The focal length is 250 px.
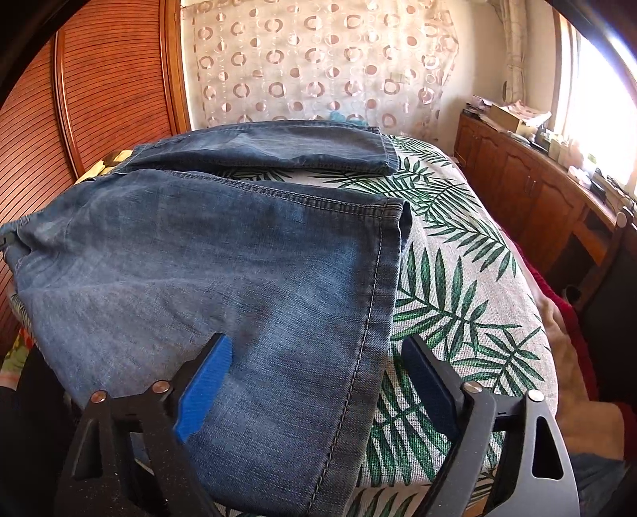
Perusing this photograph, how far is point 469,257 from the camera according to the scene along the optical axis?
154 millimetres

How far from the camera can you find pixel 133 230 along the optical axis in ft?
0.556

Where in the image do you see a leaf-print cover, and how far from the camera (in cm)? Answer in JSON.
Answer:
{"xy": [458, 278], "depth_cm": 14.2}

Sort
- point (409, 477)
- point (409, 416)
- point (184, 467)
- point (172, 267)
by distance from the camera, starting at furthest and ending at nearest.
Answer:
point (172, 267), point (409, 416), point (409, 477), point (184, 467)

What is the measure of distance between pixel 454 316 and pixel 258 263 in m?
0.119

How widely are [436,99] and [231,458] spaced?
2.190m

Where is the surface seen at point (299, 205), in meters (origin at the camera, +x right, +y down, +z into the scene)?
(-0.011, -0.046, 0.163)

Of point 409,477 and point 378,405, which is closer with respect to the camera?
point 409,477

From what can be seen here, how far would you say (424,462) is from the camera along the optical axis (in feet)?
0.242

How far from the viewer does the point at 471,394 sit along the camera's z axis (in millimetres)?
61

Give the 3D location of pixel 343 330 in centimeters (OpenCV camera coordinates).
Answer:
(1.4, 2.7, 11.8)

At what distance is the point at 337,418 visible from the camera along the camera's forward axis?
0.090 m

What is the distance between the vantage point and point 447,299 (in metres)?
0.132

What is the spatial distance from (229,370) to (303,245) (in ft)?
0.282

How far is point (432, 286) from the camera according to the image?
13.9 cm

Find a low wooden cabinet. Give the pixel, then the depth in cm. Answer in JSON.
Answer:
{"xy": [518, 179], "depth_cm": 94.7}

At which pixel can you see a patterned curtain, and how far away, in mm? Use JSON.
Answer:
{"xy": [319, 60], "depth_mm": 1399}

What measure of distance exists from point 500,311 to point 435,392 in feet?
0.297

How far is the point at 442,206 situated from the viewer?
0.663 ft

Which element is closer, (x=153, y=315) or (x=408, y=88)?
(x=153, y=315)
